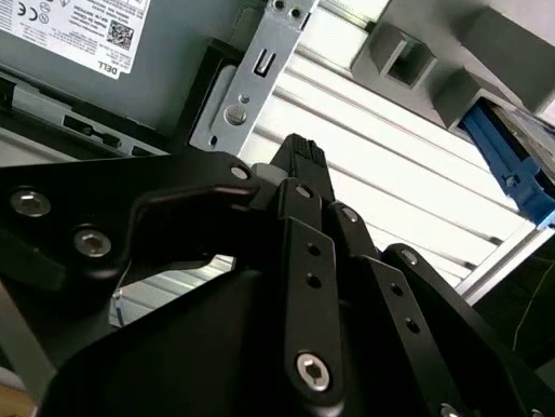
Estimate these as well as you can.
Between the grey holder at pixel <491, 32> and pixel <268, 118>, the lens is nearest to the grey holder at pixel <491, 32>.
Of pixel <414, 42> and pixel <468, 296>, the shallower in depth is pixel <414, 42>.
Comparing pixel <166, 207> and pixel <378, 151>, the more distant object is pixel <378, 151>.
